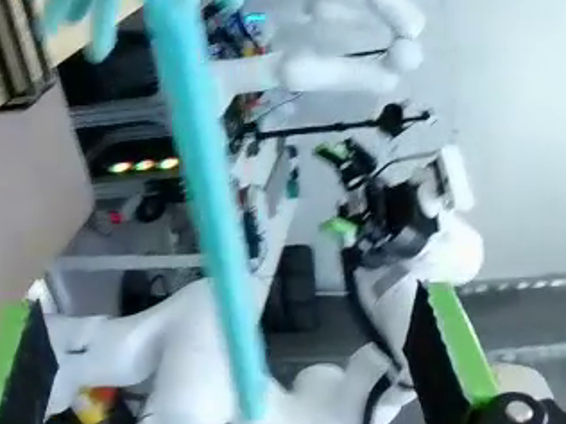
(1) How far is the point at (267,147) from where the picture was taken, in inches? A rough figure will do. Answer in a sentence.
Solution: Looking through the camera, the point at (267,147) is about 104 in away.
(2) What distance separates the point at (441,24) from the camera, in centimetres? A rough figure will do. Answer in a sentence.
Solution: In this image, the depth of the point at (441,24) is roughly 331 cm.
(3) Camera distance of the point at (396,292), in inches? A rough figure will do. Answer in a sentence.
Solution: The point at (396,292) has a depth from the camera of 33 in.
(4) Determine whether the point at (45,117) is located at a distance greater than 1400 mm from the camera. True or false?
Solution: False.
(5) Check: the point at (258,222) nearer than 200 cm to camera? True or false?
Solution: False.
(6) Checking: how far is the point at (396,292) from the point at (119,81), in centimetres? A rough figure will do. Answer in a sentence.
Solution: The distance from the point at (396,292) to the point at (119,81) is 178 cm.
